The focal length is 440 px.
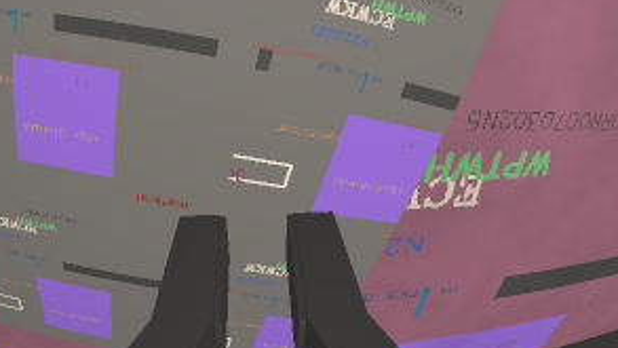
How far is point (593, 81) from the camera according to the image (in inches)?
5.63

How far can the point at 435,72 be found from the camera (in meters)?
0.119

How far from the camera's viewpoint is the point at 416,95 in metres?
0.123

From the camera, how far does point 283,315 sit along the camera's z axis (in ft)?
0.583

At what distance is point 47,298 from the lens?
0.524 feet

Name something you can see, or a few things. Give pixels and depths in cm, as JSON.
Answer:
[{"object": "book", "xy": [201, 24], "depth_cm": 10.3}]

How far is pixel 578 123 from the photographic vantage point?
154 mm
